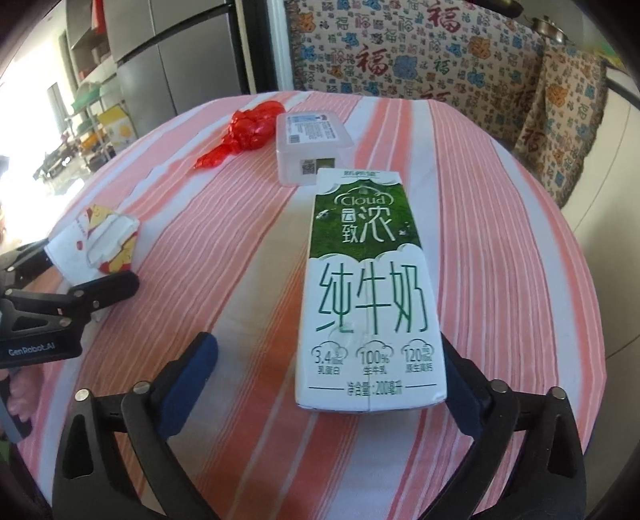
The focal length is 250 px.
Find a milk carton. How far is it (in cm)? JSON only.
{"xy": [369, 296], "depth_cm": 9.1}
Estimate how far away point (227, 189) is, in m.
0.19
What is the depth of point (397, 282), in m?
0.09
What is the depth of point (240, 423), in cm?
8.8
